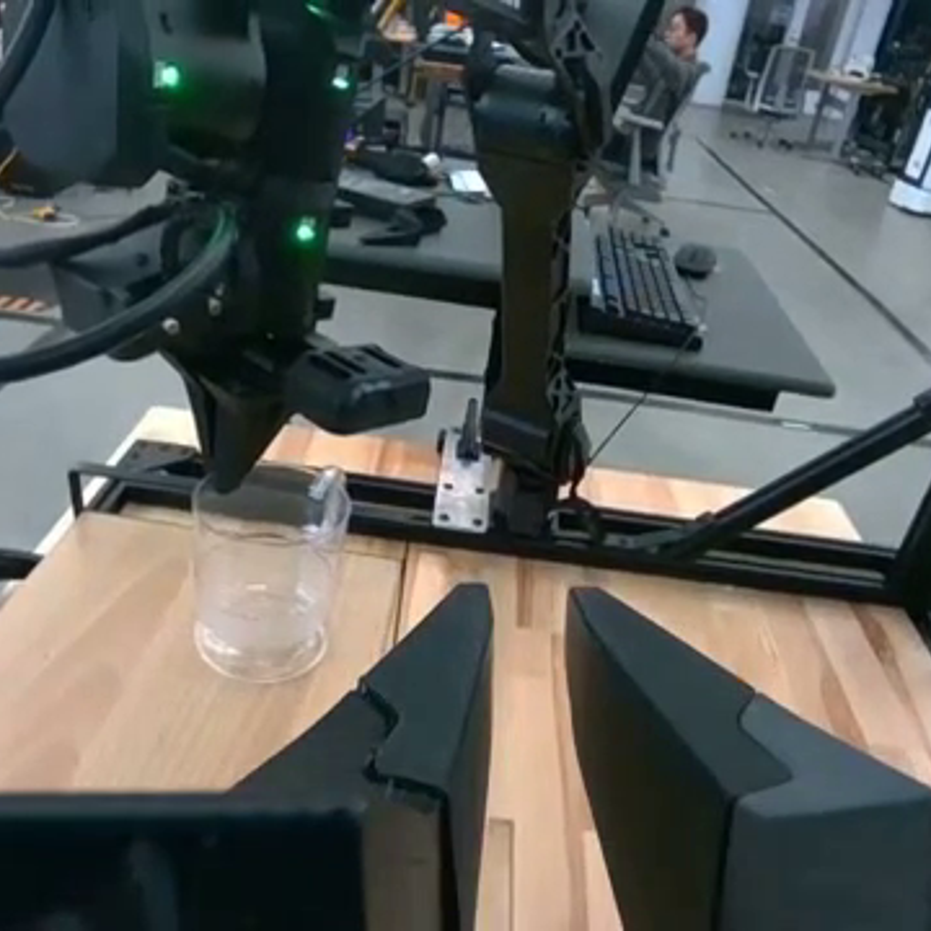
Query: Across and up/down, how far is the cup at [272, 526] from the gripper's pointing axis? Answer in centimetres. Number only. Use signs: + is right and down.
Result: (-10.3, 11.4)
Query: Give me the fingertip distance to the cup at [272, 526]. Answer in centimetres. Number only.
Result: 33.1
